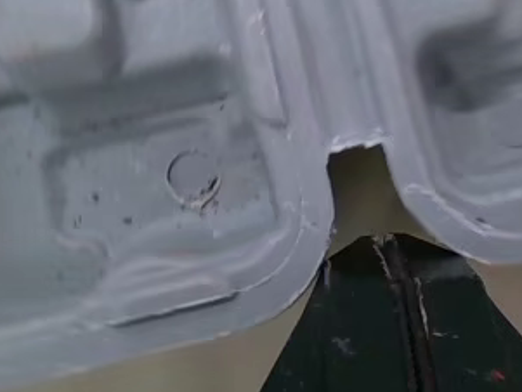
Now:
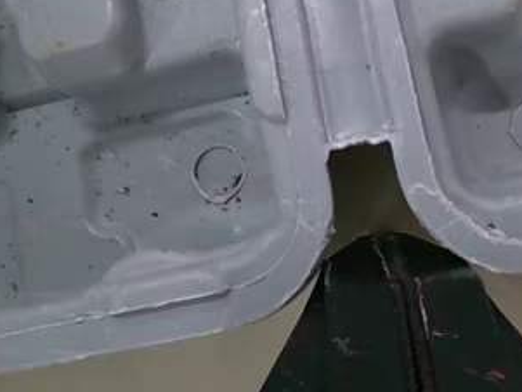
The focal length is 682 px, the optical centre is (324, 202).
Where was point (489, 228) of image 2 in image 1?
moved
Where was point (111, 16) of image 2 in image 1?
moved
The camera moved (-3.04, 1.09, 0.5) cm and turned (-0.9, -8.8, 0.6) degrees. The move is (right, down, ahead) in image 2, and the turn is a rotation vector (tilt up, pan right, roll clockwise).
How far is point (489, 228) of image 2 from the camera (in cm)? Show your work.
Same point in image 1: it moved, so can't triangulate
Estimated depth ≈ 7.8 cm
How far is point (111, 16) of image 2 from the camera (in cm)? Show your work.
Same point in image 1: it moved, so can't triangulate
Estimated depth ≈ 9.6 cm
